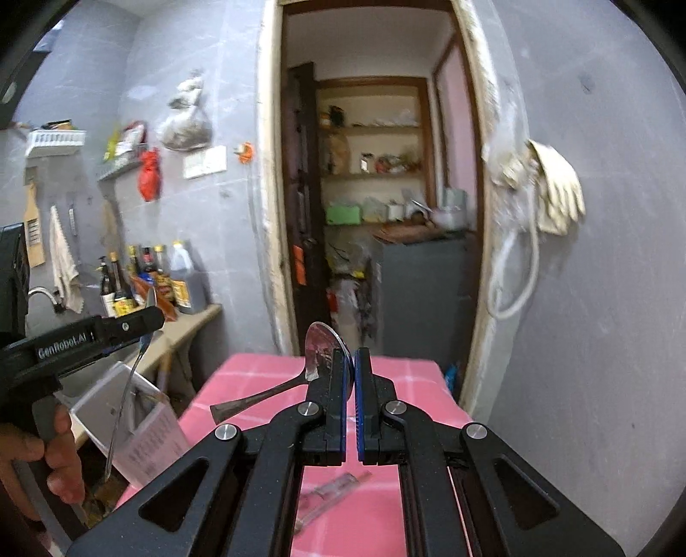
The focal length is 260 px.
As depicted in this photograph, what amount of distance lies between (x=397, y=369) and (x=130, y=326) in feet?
1.44

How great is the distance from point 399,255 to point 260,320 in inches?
25.28

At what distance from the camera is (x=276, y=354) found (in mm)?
928

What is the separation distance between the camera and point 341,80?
1.55 meters

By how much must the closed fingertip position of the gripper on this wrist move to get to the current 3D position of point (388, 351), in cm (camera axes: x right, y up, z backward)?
(22.0, -27.6, -119.6)

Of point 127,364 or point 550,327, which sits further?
point 550,327

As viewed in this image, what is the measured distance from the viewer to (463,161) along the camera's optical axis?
1.27 metres

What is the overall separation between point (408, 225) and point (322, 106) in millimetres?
1299

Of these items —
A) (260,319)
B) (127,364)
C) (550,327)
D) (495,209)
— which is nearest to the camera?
(127,364)

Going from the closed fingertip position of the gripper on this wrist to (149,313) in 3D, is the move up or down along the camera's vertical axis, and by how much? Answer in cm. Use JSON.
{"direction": "up", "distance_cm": 2.0}

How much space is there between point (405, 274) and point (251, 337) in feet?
2.31

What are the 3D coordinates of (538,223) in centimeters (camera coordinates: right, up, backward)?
(49.7, 17.1, -53.3)

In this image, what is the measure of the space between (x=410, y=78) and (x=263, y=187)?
5.494ft

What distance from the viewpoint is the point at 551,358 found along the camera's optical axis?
0.57 metres

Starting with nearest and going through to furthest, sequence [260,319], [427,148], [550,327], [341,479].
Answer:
[341,479], [550,327], [260,319], [427,148]

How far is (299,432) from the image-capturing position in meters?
0.07

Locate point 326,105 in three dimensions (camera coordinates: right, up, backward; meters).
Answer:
(-0.153, 1.490, -1.753)

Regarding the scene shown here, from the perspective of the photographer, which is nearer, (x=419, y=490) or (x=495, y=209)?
(x=419, y=490)

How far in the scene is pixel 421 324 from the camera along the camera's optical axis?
1252 mm

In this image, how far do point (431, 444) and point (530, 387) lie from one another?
0.88m

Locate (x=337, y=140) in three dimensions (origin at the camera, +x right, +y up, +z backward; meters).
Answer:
(-0.058, 1.163, -1.825)

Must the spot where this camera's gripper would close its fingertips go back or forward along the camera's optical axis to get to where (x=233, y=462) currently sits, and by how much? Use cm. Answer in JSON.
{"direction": "back", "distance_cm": 7.3}

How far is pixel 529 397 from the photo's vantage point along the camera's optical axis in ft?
2.15

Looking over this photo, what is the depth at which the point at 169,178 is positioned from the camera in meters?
0.74

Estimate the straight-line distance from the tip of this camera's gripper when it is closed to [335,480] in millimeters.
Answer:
260

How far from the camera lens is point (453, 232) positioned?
1.18 meters

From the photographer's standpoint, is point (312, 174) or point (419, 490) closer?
point (419, 490)
